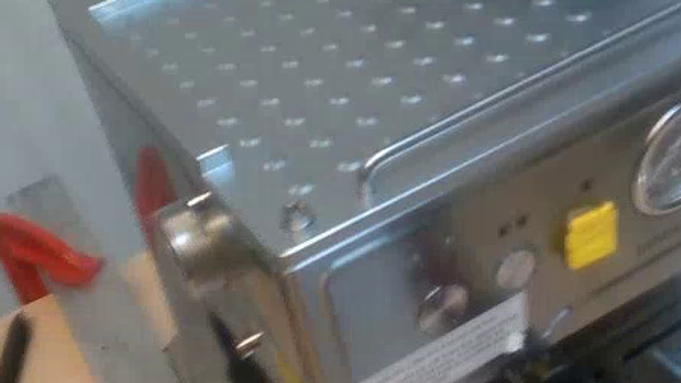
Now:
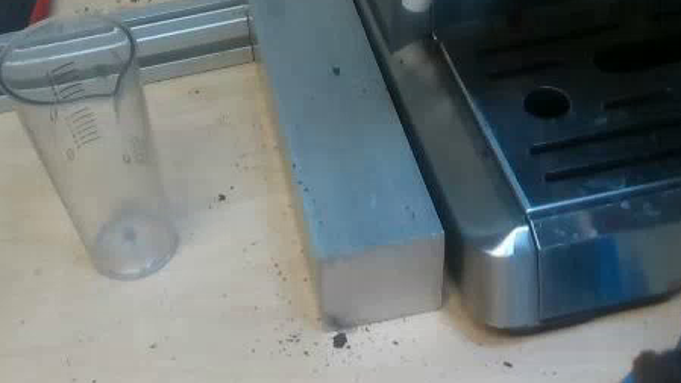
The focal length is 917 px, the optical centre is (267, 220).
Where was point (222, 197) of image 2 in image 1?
out of view
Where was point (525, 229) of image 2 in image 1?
out of view
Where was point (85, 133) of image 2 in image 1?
out of view
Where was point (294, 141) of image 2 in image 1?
out of view
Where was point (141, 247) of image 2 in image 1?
out of view
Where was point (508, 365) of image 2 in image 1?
out of view
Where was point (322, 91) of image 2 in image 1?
out of view
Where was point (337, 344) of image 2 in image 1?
out of view
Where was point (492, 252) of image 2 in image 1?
out of view
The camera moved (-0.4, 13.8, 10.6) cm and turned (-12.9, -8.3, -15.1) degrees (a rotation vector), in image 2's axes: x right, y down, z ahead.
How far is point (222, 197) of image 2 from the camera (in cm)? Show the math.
In image 1: out of view, so can't triangulate
Estimated depth ≈ 44.1 cm
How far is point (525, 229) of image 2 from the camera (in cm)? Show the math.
In image 1: out of view, so can't triangulate
Estimated depth ≈ 34.2 cm
